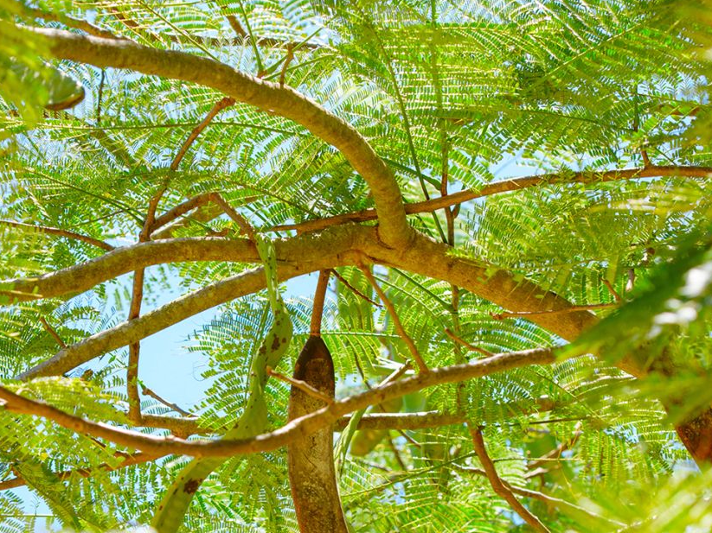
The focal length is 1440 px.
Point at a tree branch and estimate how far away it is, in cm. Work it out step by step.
Pixel: (252, 98)
Edges: (18, 27), (397, 182)
Span in pixels = √((397 - 18)² + (182 - 27)²) = 409 px
Real span ≈ 36.0 cm
Depth = focal length · real span / span in pixels = 1440 · 36.0 / 409 = 126.7 cm
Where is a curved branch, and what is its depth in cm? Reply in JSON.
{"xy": [529, 183], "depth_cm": 153.2}
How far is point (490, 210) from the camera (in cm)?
158.4
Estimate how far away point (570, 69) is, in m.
1.474
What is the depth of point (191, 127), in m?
1.562
